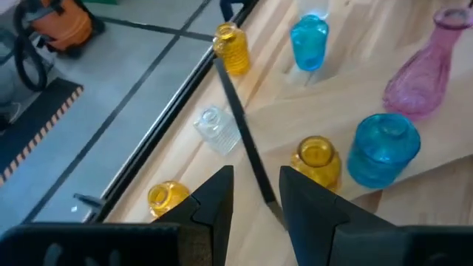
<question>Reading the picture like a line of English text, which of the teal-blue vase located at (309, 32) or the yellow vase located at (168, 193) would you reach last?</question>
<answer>The teal-blue vase.</answer>
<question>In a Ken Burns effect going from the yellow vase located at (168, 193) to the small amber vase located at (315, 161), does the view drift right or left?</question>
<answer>Right.</answer>
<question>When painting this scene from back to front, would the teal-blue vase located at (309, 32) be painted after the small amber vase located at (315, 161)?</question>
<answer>No.</answer>
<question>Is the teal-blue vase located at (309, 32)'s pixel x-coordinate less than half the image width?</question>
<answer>No.</answer>
